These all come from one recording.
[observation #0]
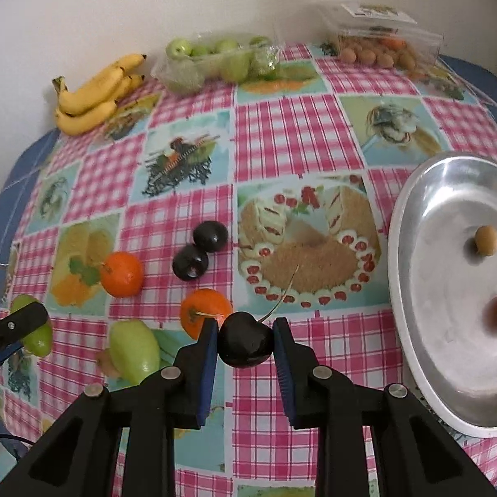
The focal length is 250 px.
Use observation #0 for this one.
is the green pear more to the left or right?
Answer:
left
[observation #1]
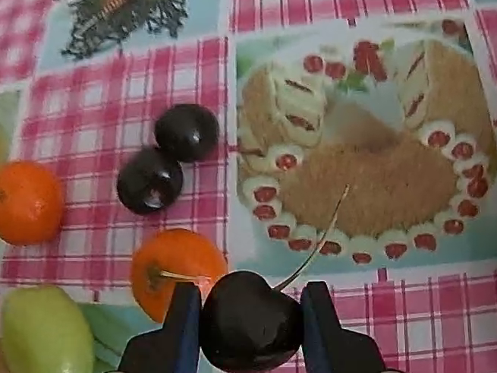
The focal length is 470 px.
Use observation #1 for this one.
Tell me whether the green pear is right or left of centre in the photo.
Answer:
left
